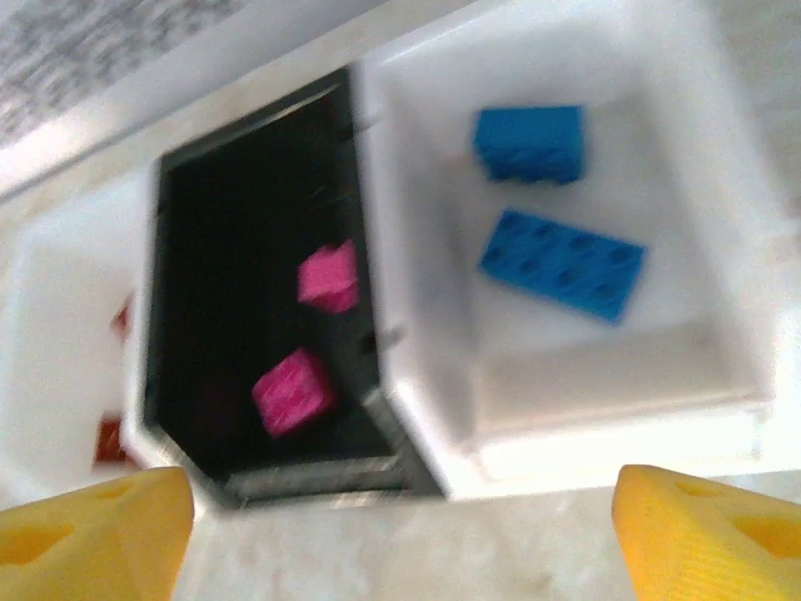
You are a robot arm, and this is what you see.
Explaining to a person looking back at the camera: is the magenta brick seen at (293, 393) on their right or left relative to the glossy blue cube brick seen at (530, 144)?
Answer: Right.
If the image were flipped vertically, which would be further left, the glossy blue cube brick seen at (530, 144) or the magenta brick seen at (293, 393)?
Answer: The magenta brick.
